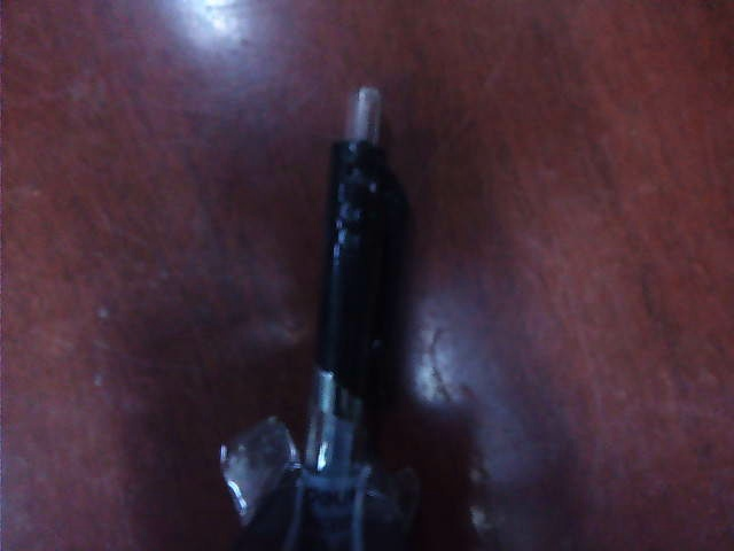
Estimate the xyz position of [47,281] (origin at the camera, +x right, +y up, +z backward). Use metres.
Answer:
(-0.064, -0.001, -0.103)

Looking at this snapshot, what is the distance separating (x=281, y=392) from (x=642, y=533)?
2.92 inches

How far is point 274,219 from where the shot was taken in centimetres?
10.1

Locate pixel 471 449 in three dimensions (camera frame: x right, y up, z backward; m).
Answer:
(0.018, -0.033, -0.101)

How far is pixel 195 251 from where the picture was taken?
10.1cm

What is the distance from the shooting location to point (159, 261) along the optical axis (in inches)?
4.00

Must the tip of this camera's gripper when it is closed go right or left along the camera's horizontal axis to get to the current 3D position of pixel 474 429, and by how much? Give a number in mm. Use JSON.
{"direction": "right", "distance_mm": 28}

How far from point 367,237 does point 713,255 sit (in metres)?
0.065

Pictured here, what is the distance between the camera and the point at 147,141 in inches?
3.98

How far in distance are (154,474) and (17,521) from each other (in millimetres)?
31

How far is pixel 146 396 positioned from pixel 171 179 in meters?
0.043

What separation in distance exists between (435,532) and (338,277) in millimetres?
53

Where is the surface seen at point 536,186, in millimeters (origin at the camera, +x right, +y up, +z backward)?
(30, 17, -99)

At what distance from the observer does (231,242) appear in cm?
10.1

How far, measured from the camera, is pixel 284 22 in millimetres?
100

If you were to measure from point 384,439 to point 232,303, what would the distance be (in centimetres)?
4.0

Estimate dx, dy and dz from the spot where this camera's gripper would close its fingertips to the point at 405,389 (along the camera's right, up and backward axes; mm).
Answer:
(15, 16, -6)

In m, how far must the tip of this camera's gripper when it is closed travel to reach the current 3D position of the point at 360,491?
0.010

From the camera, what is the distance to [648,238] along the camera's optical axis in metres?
0.098

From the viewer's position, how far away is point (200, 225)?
10.1cm

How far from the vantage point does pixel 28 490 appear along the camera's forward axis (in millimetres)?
104
